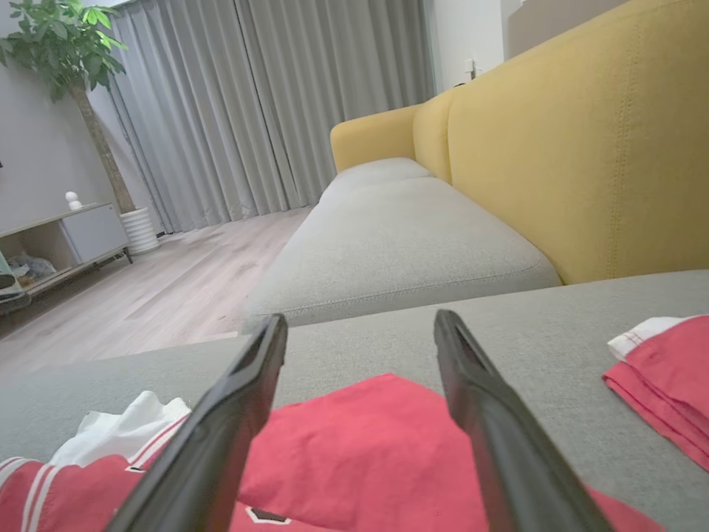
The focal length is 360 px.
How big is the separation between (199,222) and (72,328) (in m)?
2.208

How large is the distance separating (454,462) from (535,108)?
0.661 meters

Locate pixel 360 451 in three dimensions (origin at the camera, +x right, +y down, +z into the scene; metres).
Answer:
(0.004, 0.111, 0.211)

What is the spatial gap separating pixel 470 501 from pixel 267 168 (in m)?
3.724

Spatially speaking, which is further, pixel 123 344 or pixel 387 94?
pixel 387 94

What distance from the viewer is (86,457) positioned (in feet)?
0.896

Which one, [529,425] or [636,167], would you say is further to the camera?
[636,167]

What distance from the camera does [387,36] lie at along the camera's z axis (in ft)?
10.652

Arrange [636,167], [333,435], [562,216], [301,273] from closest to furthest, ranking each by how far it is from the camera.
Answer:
[333,435] < [636,167] < [562,216] < [301,273]

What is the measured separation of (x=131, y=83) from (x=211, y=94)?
29.46 inches

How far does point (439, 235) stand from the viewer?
724 millimetres

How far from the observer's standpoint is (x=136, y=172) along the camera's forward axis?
3.633 meters

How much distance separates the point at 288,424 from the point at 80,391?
12.21 inches

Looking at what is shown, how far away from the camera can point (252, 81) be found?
11.128 ft

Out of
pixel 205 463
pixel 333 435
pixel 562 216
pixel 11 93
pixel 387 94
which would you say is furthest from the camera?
pixel 387 94

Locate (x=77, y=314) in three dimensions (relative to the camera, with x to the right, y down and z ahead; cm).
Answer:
(-150.1, 26.1, 193.5)

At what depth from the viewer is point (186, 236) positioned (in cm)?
349.5

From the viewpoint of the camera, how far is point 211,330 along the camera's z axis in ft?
4.568

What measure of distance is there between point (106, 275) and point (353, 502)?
3.078m

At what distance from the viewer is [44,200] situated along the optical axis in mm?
2565

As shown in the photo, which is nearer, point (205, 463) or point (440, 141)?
point (205, 463)

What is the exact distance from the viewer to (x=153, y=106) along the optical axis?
347.7cm

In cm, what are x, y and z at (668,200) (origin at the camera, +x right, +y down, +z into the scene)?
(40.6, -8.5, 46.7)
